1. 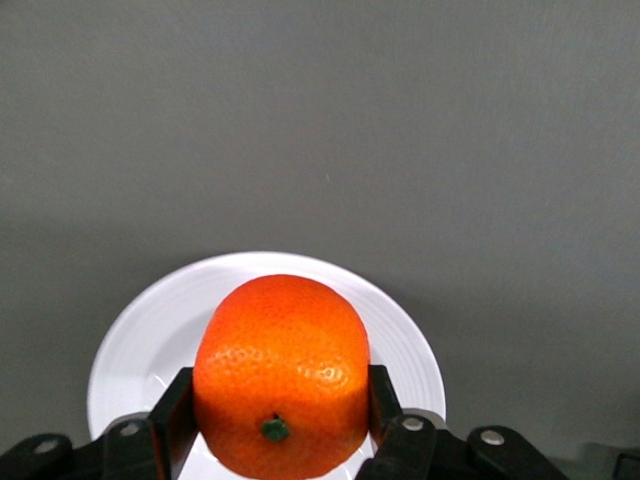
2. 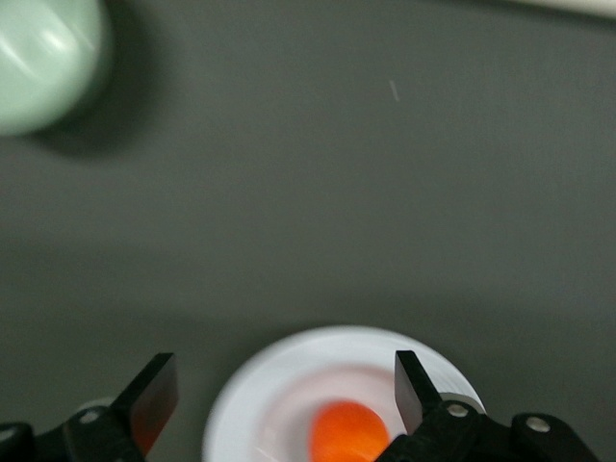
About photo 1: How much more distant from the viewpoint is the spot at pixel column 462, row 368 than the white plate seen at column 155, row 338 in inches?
1.6 inches
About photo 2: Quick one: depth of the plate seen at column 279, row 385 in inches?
11.3 inches
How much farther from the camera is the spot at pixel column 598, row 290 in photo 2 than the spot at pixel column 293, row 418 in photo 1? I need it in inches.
6.8 inches
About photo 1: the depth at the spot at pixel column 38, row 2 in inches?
9.4 inches
